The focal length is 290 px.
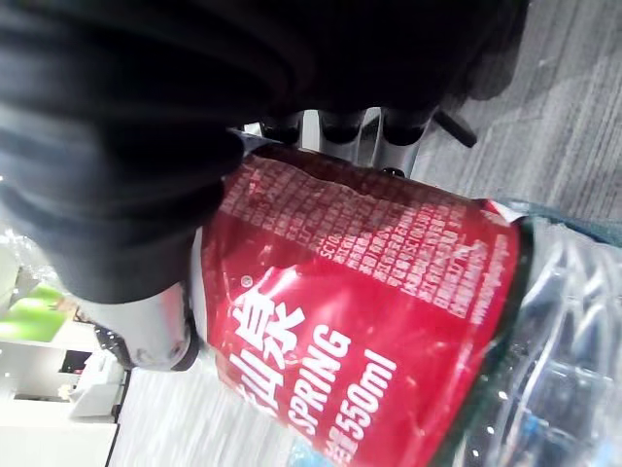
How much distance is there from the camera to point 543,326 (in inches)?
2.38

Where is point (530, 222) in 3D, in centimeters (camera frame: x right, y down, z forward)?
(5.6, -0.6, 7.3)

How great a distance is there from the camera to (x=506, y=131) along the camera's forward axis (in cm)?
44.2

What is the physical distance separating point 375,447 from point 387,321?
28 mm

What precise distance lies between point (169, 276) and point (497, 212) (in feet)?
0.28

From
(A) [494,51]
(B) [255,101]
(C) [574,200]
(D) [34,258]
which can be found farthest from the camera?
(A) [494,51]

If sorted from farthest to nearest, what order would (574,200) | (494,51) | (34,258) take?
(494,51) > (574,200) > (34,258)

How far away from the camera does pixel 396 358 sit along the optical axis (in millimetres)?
62

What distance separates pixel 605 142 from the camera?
1.106ft

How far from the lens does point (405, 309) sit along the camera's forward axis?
64 mm

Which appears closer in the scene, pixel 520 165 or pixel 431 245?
pixel 431 245

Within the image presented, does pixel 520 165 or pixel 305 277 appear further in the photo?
pixel 520 165

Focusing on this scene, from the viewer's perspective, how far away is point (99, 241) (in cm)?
5.2

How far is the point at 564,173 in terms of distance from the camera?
36.6cm

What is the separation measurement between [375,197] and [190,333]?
62 millimetres

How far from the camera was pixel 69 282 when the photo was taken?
60 mm

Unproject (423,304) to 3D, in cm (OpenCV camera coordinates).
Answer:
(2.5, 1.3, 6.4)

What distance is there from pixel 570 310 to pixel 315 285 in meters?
0.05

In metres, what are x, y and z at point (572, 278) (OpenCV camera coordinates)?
(0.057, 0.007, 0.063)

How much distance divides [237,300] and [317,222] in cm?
2.8

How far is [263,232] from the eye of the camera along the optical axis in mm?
74

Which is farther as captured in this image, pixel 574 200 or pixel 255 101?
pixel 574 200
